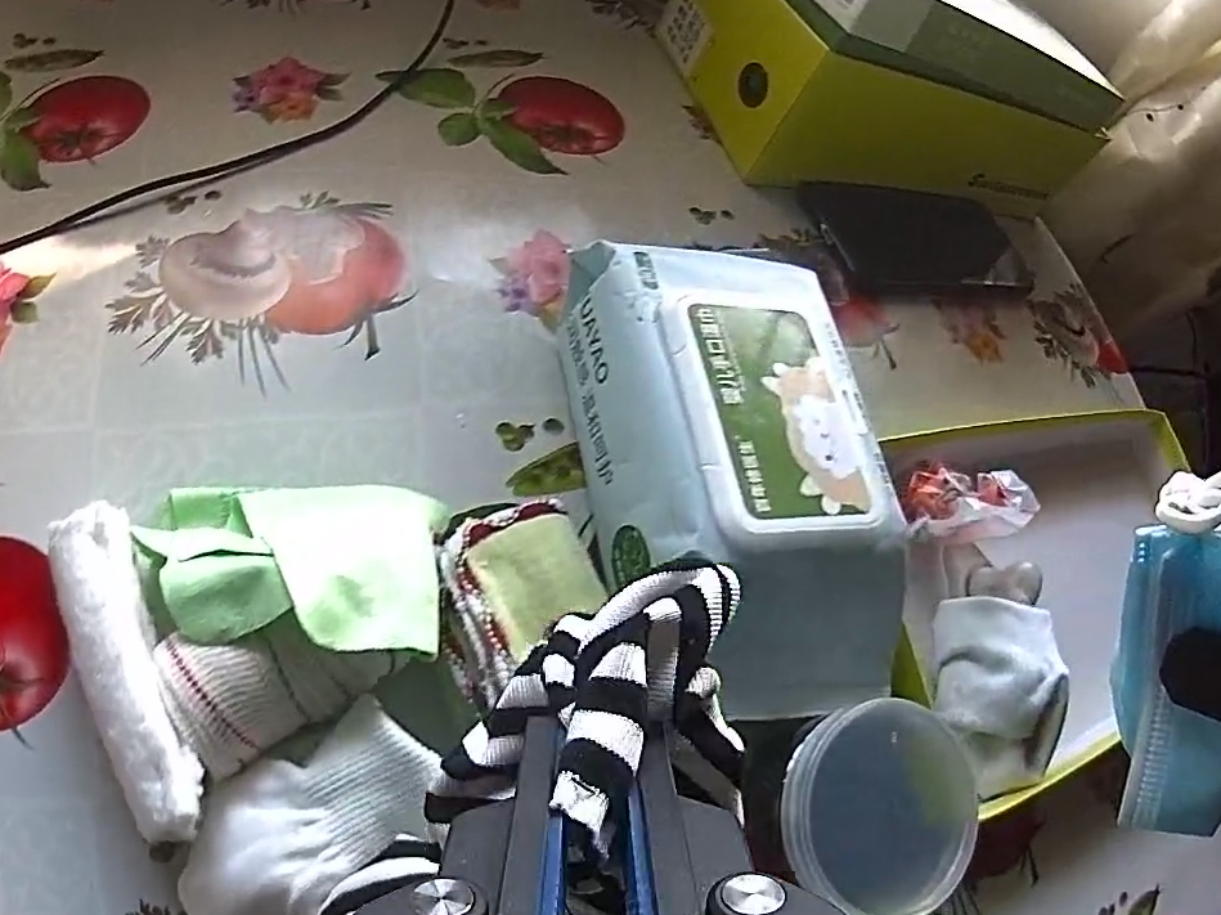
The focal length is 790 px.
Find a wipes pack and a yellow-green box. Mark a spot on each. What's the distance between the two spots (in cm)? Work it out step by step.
Wipes pack: at (714, 399), depth ~ 24.1 cm
Yellow-green box: at (793, 110), depth ~ 34.2 cm
Gap in the image plane ~ 18.2 cm
Depth gap = 34.2 - 24.1 = 10.1 cm
Distance = sqrt(gap in the image plane**2 + depth gap**2) = sqrt(18.2**2 + 10.1**2) = 20.8 cm
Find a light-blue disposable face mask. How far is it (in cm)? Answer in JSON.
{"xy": [1201, 568], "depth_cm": 13.2}
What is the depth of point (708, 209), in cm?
37.2
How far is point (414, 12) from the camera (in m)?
0.38
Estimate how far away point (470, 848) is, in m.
0.09
